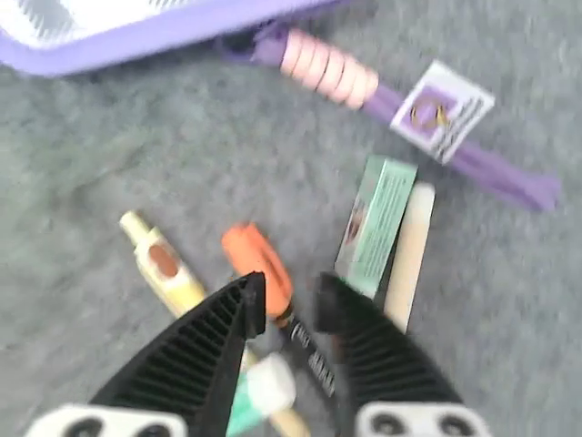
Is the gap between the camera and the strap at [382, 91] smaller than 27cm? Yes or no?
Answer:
yes
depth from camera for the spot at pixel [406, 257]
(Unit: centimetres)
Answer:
Looks like 19.3cm.
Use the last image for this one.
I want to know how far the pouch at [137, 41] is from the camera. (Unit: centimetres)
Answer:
Approximately 12.9cm.
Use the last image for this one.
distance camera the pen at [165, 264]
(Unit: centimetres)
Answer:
It's about 16.0cm away.
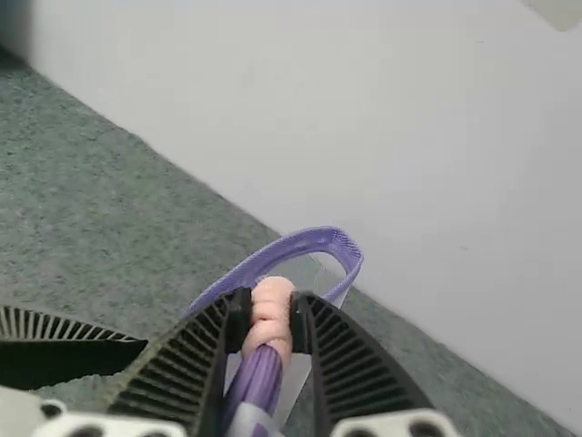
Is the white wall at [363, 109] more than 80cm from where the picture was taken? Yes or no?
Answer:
no
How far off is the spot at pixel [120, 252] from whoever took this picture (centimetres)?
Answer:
It's 41.4cm away.
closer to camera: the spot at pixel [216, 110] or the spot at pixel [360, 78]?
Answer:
The nearer one is the spot at pixel [360, 78].
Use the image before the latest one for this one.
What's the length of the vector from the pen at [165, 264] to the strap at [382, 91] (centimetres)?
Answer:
They're about 11.5cm apart.
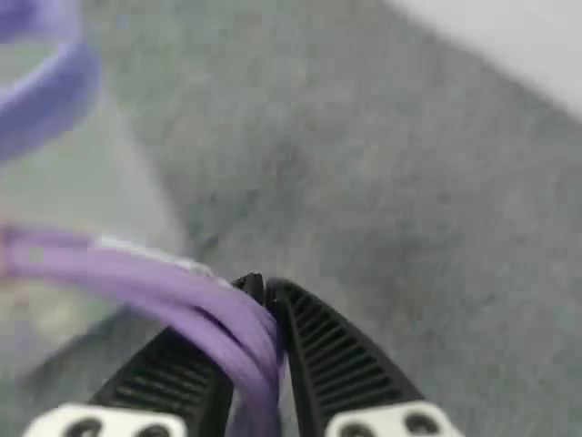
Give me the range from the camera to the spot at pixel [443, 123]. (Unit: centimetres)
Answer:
Depth: 35.4cm.
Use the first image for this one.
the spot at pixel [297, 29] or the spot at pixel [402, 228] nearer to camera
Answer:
It's the spot at pixel [297, 29].
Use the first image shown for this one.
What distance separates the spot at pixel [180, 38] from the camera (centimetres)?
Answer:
I'd say 13.2cm.
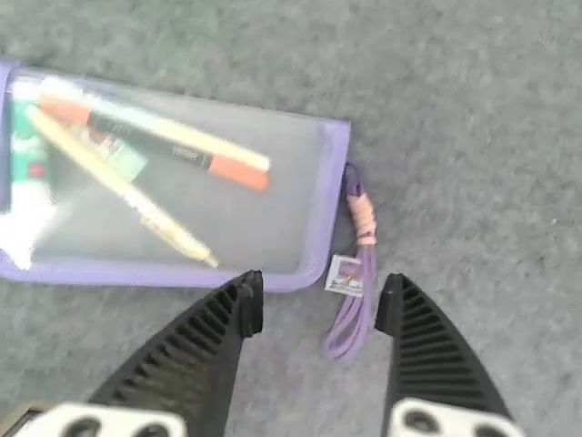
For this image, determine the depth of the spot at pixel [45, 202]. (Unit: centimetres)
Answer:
It's roughly 26.0cm from the lens.
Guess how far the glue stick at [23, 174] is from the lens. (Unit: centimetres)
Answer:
That's 25.7cm.
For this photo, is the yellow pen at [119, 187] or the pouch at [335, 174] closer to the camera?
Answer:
The yellow pen is nearer the lens.
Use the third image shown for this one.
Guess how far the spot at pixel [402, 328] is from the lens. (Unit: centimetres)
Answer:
Depth: 30.5cm.
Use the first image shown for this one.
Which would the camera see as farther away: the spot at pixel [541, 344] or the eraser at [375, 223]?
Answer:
It would be the spot at pixel [541, 344].
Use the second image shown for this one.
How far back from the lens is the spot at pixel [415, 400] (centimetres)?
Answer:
Roughly 8.3cm from the viewpoint.
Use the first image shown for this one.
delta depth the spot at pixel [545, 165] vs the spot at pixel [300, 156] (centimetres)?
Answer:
About 3.3cm further away.
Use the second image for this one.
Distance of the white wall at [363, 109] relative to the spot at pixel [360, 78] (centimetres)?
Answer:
Looks like 3.0cm.
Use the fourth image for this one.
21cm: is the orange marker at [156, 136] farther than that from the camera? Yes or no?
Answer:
yes
